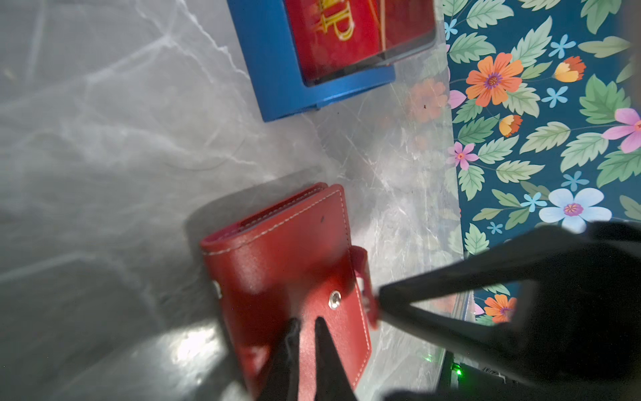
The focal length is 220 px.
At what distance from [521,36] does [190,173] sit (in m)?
0.601

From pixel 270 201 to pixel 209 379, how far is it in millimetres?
65

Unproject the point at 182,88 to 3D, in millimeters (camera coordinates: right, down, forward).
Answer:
(-43, -36, 75)

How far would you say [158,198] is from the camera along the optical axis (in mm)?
69

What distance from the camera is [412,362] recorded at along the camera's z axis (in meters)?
0.240

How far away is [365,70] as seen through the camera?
91 mm

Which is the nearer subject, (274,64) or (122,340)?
(122,340)

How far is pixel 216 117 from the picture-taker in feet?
0.274

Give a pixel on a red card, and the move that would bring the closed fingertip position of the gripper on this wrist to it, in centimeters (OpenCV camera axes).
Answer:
(347, 31), offset (1.4, -11.2, -0.8)

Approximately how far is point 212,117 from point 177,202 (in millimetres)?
32

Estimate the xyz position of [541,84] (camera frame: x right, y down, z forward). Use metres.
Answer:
(0.423, -0.200, 0.408)

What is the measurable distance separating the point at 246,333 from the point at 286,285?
2.0 centimetres

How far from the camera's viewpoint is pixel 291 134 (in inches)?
4.37

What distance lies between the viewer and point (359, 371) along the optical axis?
0.125 m

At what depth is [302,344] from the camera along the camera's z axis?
0.092 meters

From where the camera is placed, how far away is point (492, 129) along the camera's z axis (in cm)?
46.9

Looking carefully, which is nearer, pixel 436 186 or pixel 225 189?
pixel 225 189

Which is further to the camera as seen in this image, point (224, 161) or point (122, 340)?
point (224, 161)
